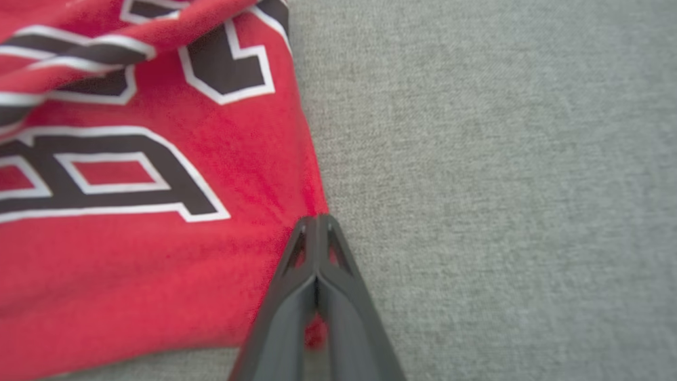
[request] Can you tell if the spot at (614, 93) is more than 20 centimeters away from the camera?
[reply] no
[request] How far do you reckon the spot at (91, 145) is from the spot at (110, 375)? Use cm.
[reply] My estimate is 6.9 centimeters.
[request] What is the distance between the camera and the spot at (350, 184)? Use cm.
[reply] I'd say 10.4 centimeters.
